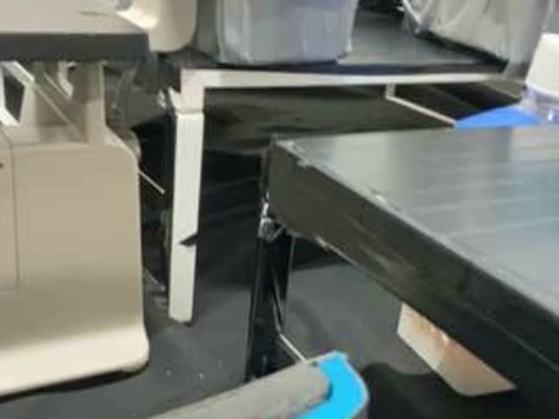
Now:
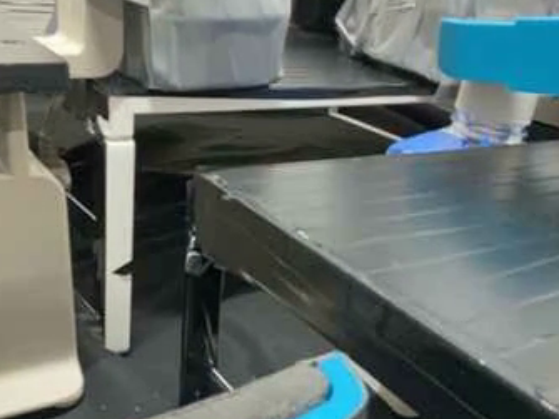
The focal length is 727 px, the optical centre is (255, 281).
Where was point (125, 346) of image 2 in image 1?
[189, 316]
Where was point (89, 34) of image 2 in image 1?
[164, 7]
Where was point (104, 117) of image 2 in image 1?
[175, 90]
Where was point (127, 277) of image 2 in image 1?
[192, 249]
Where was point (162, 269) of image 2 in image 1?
[220, 247]
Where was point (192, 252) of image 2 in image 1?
[265, 219]
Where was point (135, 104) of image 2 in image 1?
[207, 77]
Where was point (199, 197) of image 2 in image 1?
[274, 165]
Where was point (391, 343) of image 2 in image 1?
[471, 303]
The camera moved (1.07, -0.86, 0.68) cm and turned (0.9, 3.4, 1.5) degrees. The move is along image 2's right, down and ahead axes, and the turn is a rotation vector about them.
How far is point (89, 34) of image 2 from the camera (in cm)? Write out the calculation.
Match in image 1: (164, 7)
Lens distortion: small
Without the rotation = (164, 7) rotated by (-0.9, -3.4, -1.5) degrees = (113, 20)
Parallax in x = 113 - 89 = 24 px
Pixels from centre = 113 - 255 = -142 px
Depth = (focal length * move right - pixels from centre * move ahead) / parallax = (727 * 1.07 - (-142) * 0.68) / 24 = (777.89 - (-96.56)) / 24 = 874.45 / 24 = 36.4 cm
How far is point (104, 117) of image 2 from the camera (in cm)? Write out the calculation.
Match in image 1: (175, 90)
Lens distortion: small
Without the rotation = (175, 90) rotated by (-0.9, -3.4, -1.5) degrees = (127, 103)
Parallax in x = 127 - 104 = 23 px
Pixels from centre = 127 - 255 = -128 px
Depth = (focal length * move right - pixels from centre * move ahead) / parallax = (727 * 1.07 - (-128) * 0.68) / 23 = (777.89 - (-87.04)) / 23 = 864.93 / 23 = 37.6 cm
